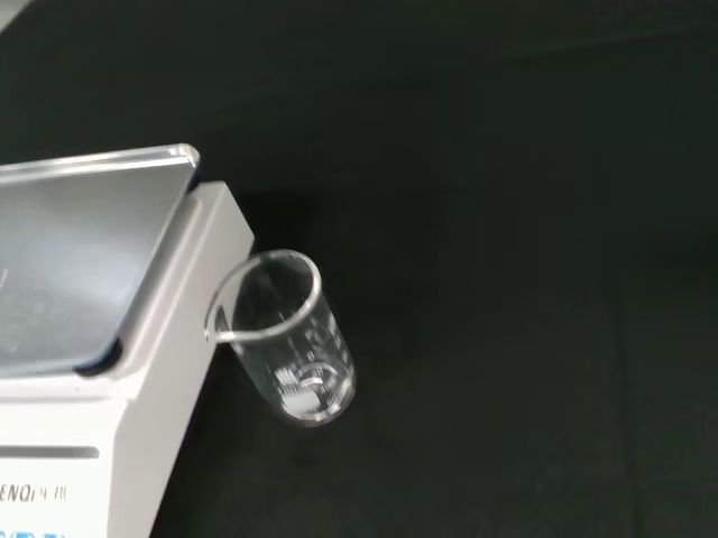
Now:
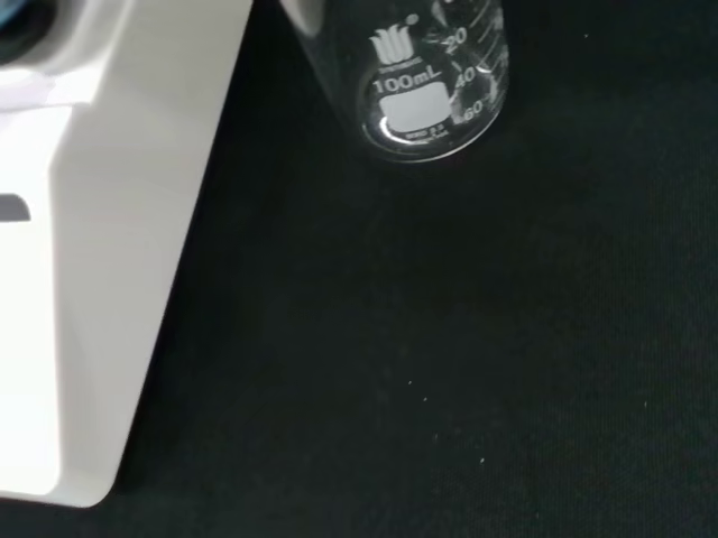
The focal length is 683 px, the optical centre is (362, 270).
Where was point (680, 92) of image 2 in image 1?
[438, 397]
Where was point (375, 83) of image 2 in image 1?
[278, 391]
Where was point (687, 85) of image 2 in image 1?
[442, 394]
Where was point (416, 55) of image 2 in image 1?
[298, 380]
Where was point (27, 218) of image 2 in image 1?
[97, 457]
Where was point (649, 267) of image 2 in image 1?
[410, 492]
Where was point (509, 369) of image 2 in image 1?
out of view
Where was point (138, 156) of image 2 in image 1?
[154, 421]
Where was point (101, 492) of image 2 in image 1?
out of view
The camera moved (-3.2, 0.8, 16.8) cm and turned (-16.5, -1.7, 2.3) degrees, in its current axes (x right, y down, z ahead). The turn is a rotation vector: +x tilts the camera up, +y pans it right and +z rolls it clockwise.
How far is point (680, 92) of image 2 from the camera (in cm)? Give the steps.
Same point in image 1: (438, 397)
Lens distortion: small
Corrected for the turn = (438, 397) rotated by (16.5, 1.7, -2.3) degrees = (459, 195)
Disparity in x = 459 - 680 = -221 px
Pixels from centre = 459 - 362 = 97 px
Depth = (focal length * move right - pixels from centre * move ahead) / disparity = (683 * (-3.2) - 97 * 16.8) / (-221) = (-2185.6 - 1629.6) / (-221) = -3815.2 / (-221) = 17.3 cm
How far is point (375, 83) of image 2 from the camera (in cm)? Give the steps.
Same point in image 1: (278, 391)
Lens distortion: small
Corrected for the turn = (278, 391) rotated by (16.5, 1.7, -2.3) degrees = (300, 196)
Disparity in y = 196 - 83 = 113 px
Pixels from centre = 196 - 270 = -74 px
Depth = (focal length * move down - pixels from centre * move ahead) / disparity = (683 * 0.8 - (-74) * 16.8) / 113 = (546.4 - (-1243.2)) / 113 = 1789.6 / 113 = 15.8 cm
